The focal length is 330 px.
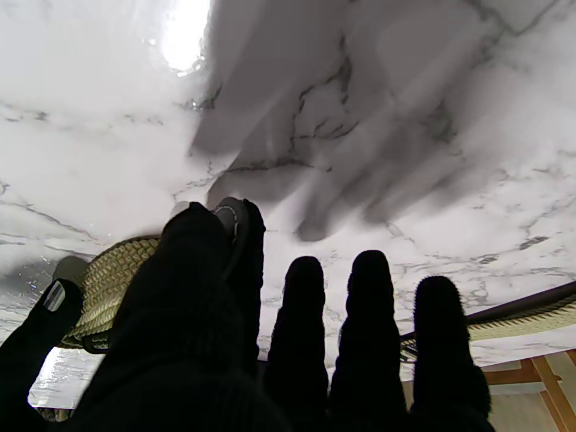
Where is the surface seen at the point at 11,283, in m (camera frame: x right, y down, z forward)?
(-0.183, 0.045, 0.212)

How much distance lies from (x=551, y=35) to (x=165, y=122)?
0.388 feet

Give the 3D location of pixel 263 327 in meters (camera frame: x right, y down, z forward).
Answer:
(-0.021, 0.099, 0.286)

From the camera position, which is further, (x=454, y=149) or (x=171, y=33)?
(x=454, y=149)

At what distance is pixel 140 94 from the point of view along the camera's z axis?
10.5cm

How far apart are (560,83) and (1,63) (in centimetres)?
16.9

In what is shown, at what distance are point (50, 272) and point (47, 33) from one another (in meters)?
0.163

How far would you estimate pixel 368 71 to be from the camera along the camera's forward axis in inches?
3.94

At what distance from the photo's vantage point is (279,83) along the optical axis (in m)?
0.103

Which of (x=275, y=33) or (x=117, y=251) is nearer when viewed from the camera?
(x=275, y=33)

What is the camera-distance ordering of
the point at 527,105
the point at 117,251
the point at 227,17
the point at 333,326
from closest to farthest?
the point at 227,17 < the point at 527,105 < the point at 117,251 < the point at 333,326

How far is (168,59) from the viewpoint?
0.096 m

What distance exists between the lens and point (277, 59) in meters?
0.097

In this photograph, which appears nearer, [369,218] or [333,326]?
[369,218]

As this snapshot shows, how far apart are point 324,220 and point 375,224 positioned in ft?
0.085

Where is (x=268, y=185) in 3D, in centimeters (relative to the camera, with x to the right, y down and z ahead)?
(-0.8, -1.3, 14.0)

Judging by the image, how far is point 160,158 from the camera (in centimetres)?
12.7

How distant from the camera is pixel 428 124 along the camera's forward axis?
116mm

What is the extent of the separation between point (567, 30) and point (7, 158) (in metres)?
0.190

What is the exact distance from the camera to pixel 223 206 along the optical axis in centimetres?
12.3

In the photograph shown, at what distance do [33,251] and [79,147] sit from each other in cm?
9.8

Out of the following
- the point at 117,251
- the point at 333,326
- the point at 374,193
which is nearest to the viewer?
the point at 374,193

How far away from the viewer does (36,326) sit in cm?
18.1
